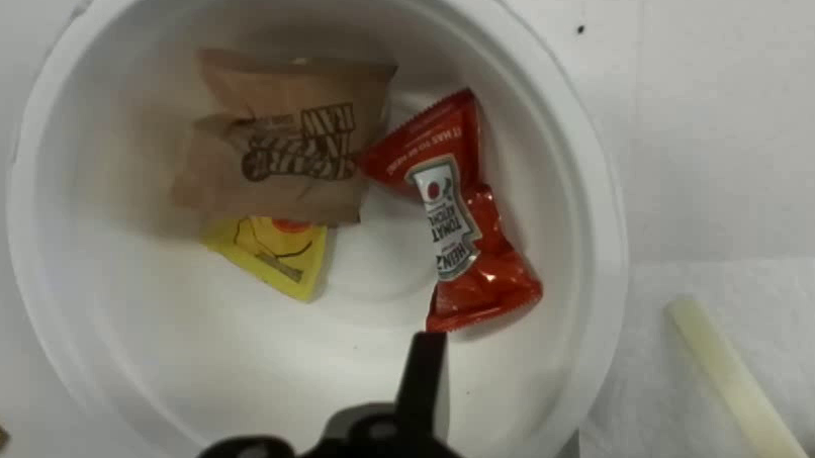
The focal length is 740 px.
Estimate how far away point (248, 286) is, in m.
0.239
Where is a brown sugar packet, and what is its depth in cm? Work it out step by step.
Pixel: (276, 150)
Opposite edges: (194, 131), (363, 149)
Size in pixels = sqrt((363 - 194)^2 + (149 - 131)^2) = 170 px
True size: about 4.4 cm
Distance = focal length * true size / size in pixels = 740 * 4.4 / 170 = 19.2 cm
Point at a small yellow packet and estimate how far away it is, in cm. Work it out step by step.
Pixel: (276, 248)
Opposite edges: (216, 227), (321, 267)
Size in pixels = sqrt((321 - 216)^2 + (267 - 227)^2) = 112 px
True size: about 3.5 cm
Distance = focal length * true size / size in pixels = 740 * 3.5 / 112 = 23.1 cm
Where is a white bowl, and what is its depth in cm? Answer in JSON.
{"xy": [195, 357], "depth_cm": 22.2}
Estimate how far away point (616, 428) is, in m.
0.235
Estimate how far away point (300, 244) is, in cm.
22.8
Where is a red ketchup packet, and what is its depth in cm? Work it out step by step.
Pixel: (424, 162)
Opposite edges: (413, 118), (485, 320)
Size in pixels = sqrt((485 - 413)^2 + (320 - 118)^2) = 214 px
True size: about 6.2 cm
Distance = focal length * true size / size in pixels = 740 * 6.2 / 214 = 21.4 cm
